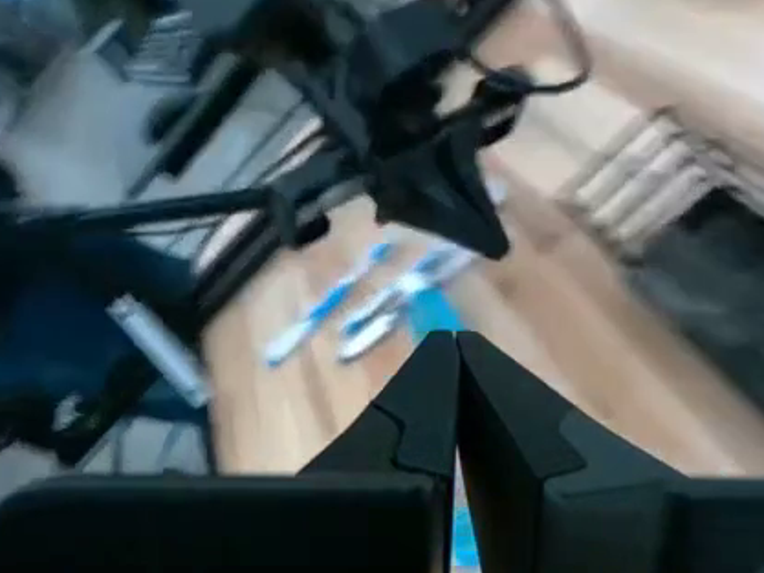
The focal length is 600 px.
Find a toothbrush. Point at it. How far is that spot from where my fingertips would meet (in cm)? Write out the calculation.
Where the fingertips would meet: pixel (455, 354), depth: about 10.9 cm
Toothbrush: pixel (301, 330), depth: about 59.3 cm
Ahead = object depth - fingertip depth = 59.3 - 10.9 = 48.4 cm
Right of the fingertips: about -10.7 cm
Down from the fingertips: about 5.8 cm
Straight-line distance = sqrt(ahead^2 + right^2 + down^2) = sqrt(48.4^2 + (-10.7)^2 + 5.8^2) = 49.9 cm
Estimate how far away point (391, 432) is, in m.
0.07
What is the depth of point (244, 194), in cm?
66.4
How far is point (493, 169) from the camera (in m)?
0.53
